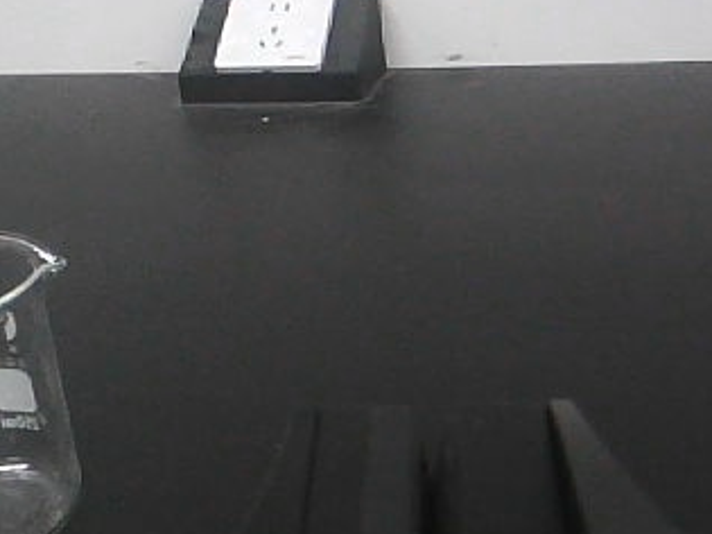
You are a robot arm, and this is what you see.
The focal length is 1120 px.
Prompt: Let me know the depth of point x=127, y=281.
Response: It's about 22.7 in away.

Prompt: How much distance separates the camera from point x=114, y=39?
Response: Around 37.4 in.

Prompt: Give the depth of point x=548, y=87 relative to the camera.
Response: 32.1 in from the camera.

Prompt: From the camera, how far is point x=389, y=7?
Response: 34.7 in from the camera.

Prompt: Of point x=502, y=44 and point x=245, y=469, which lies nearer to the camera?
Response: The closer one is point x=245, y=469.

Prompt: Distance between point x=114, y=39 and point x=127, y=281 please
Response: My estimate is 17.0 in.

